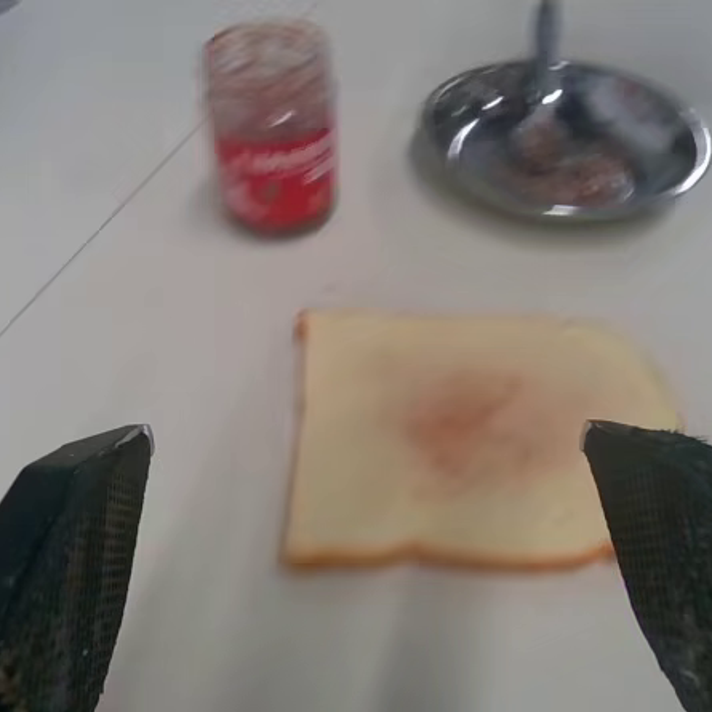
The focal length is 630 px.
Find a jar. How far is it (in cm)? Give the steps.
Pixel: (269, 71)
Edge pixels: (214, 132), (333, 122)
Size in pixels = sqrt((333 - 214)**2 + (132 - 122)**2) = 119 px
True size ~ 5.1 cm
Distance from the camera = focal length * true size / size in pixels = 630 * 5.1 / 119 = 27.0 cm
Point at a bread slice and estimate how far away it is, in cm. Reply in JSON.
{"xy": [442, 423], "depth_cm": 21.8}
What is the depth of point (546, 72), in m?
0.342
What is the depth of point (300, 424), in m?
0.225
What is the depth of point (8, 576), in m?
0.061
